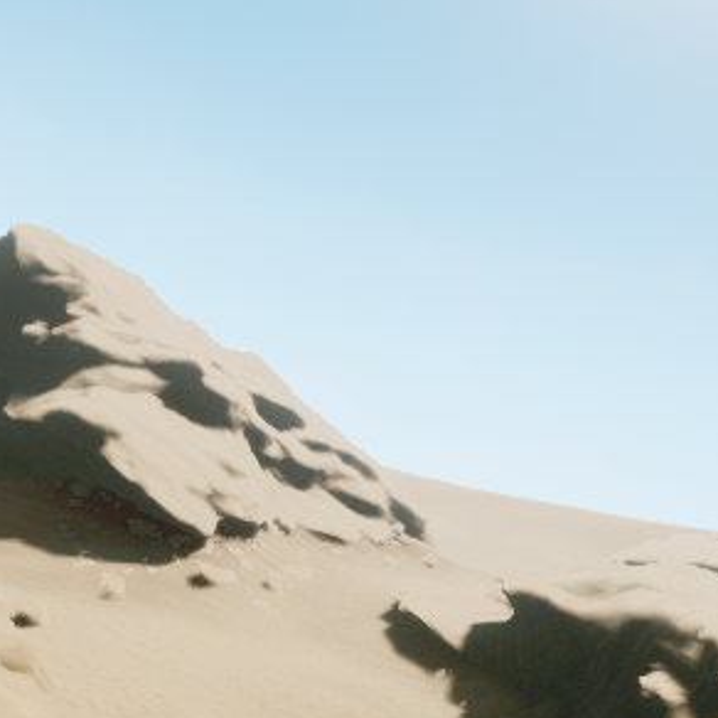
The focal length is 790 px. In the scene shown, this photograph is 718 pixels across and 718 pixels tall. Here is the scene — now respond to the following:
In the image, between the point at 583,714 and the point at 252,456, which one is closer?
the point at 583,714

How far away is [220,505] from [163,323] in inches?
980

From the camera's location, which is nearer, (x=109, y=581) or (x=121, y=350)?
(x=109, y=581)

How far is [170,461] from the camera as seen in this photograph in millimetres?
47741

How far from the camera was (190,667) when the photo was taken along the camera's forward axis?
31.0 m

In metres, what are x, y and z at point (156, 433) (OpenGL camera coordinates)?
(-12.96, -4.84, -49.52)

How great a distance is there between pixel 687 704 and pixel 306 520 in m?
32.9

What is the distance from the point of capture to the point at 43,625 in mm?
31790

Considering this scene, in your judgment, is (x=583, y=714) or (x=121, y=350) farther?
(x=121, y=350)

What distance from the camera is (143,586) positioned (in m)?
39.4

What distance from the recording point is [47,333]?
191ft

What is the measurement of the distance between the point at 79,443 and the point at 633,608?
32.3m

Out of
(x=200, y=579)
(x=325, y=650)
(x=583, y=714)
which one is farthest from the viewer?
(x=200, y=579)

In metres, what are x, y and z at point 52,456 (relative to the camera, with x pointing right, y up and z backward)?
(-19.22, -6.15, -48.59)

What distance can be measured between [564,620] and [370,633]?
1153 centimetres

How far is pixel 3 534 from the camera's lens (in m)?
41.4

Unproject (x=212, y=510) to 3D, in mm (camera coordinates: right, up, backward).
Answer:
(-8947, -9237, -47245)

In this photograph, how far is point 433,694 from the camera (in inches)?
1385

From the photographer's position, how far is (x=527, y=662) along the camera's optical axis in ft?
115

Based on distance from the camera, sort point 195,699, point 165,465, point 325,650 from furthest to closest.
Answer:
point 165,465, point 325,650, point 195,699

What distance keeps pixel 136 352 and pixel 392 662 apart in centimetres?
3043

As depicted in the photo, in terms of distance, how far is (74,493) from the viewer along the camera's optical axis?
4654 centimetres

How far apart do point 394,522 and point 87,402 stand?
2682cm
